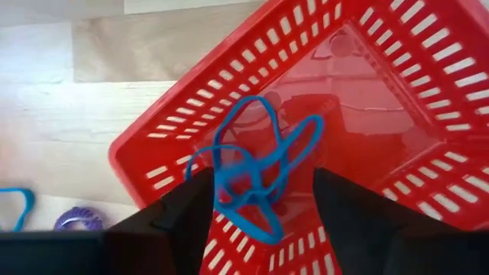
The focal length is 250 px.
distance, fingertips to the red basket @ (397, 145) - 8 cm
